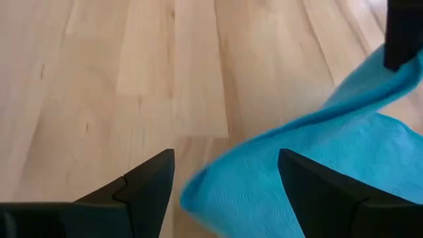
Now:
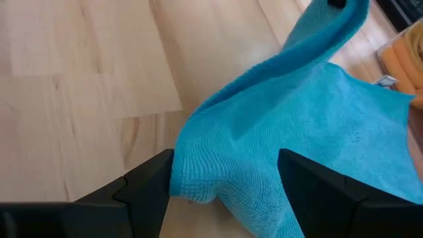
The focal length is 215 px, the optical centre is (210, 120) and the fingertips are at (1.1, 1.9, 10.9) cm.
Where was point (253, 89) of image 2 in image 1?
[292, 132]
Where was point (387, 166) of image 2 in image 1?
out of view
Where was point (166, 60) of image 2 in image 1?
[223, 94]
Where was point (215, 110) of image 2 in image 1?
[254, 145]
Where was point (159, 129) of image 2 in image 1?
[205, 151]
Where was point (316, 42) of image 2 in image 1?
[363, 97]
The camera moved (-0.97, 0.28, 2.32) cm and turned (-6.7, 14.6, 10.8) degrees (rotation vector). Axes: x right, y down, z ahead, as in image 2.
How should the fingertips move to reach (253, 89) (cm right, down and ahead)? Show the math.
In image 1: (292, 132)
Lens distortion: small
Without the rotation = (292, 132) rotated by (6.7, -14.6, -10.8) degrees = (233, 97)
Parallax in x = 233 - 253 = -20 px
Pixels from centre = 233 - 210 = 23 px
Depth = (focal length × move right - pixels from centre × move ahead) / parallax = (215 × (-0.97) - 23 × 2.32) / (-20) = (-208.55 - 53.36) / (-20) = -261.91 / (-20) = 13.1 cm
Right of the camera = (x - centre x) × depth / focal length = (253 - 210) × 13.1 / 215 = 2.6 cm
Down from the camera = (y - centre y) × depth / focal length = (89 - 120) × 13.1 / 215 = -1.9 cm
Offset = (right, down, depth) - fingertips = (2.6, -1.9, 13.1) - (1.1, 1.9, 10.9) = (1.5, -3.8, 2.2) cm
Between the fingers? no
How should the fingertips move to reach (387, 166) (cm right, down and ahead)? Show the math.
In image 1: out of view, so can't triangulate
Estimated depth ≈ 21.5 cm
Right of the camera ≈ 18.0 cm
Down from the camera ≈ 4.7 cm
Offset = (right, down, depth) - fingertips = (18.0, 4.7, 21.5) - (1.1, 1.9, 10.9) = (16.9, 2.8, 10.6) cm
Between the fingers? no
